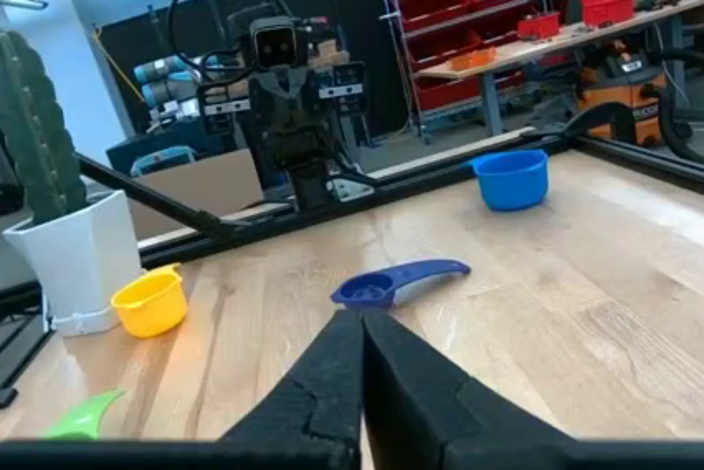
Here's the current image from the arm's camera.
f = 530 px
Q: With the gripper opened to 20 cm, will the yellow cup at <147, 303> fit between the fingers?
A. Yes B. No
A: A
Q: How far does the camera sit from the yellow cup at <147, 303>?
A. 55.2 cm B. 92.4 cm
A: A
